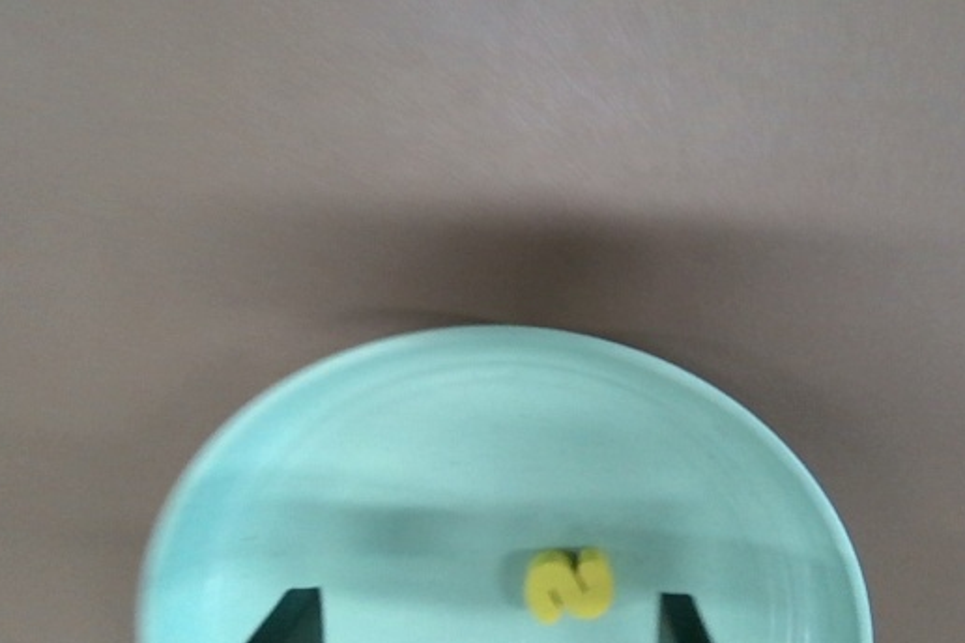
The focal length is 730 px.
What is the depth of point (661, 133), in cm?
18.2
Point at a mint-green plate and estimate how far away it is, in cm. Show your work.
Location: (399, 477)
Opposite edges: (146, 566), (857, 566)
Size in pixels = 857 − 146 = 711 px
True size ≈ 18.5 cm
Depth = focal length × true size / size in pixels = 730 × 18.5 / 711 = 19.0 cm
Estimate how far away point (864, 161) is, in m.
0.182
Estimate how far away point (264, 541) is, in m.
0.208
